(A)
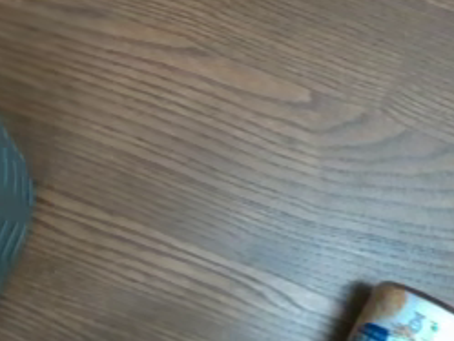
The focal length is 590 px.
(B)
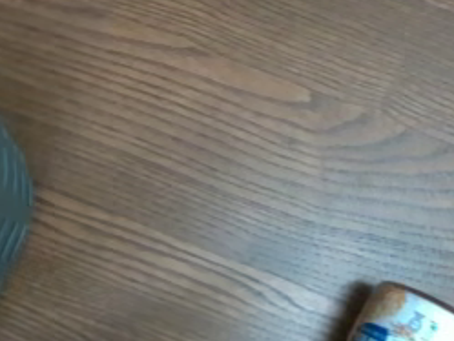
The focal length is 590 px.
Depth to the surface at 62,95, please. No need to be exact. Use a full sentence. The surface at 62,95 appears at a camera distance of 387 mm.
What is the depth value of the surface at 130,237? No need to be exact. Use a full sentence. The estimated depth of the surface at 130,237 from the camera is 371 mm.
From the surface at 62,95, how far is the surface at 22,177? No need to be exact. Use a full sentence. A string stretched from the surface at 62,95 to the surface at 22,177 would measure 97 mm.
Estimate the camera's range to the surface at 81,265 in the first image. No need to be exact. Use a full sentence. The surface at 81,265 in the first image sits 367 mm from the camera.
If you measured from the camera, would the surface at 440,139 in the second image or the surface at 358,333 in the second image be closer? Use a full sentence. Of the two, the surface at 440,139 in the second image and the surface at 358,333 in the second image, the one nearest the camera is the surface at 358,333 in the second image.
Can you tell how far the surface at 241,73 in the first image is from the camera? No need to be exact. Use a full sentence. The z-distance from the camera to the surface at 241,73 in the first image is 395 mm.
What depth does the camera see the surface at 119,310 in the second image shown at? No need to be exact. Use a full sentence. The surface at 119,310 in the second image shown appears at a camera distance of 362 mm.
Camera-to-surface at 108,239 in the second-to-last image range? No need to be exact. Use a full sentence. Relative to the camera, the surface at 108,239 in the second-to-last image sits at a depth of 370 mm.
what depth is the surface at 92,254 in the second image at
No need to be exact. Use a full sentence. The surface at 92,254 in the second image appears at a camera distance of 368 mm.
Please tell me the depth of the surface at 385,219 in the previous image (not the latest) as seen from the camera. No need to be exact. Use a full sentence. Along the camera's viewing axis, the surface at 385,219 in the previous image (not the latest) is 380 mm out.
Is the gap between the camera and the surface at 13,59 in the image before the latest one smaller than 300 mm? no
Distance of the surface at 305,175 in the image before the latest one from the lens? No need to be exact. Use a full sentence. The camera sees the surface at 305,175 in the image before the latest one at a depth of 384 mm.
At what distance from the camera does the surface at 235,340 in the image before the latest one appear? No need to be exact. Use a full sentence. By my estimate, the surface at 235,340 in the image before the latest one is 362 mm from the camera.
